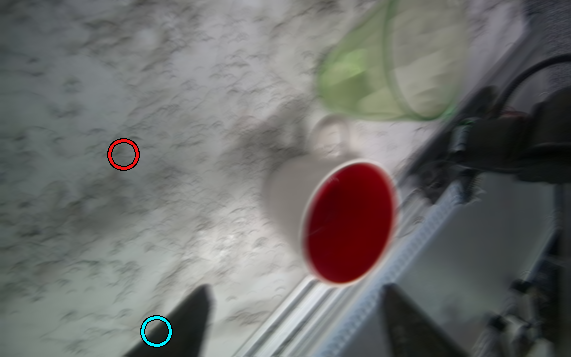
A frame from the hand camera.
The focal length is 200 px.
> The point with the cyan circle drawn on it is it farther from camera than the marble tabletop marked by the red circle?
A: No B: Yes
A
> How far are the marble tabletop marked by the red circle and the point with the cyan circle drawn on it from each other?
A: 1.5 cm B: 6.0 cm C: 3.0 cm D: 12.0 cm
D
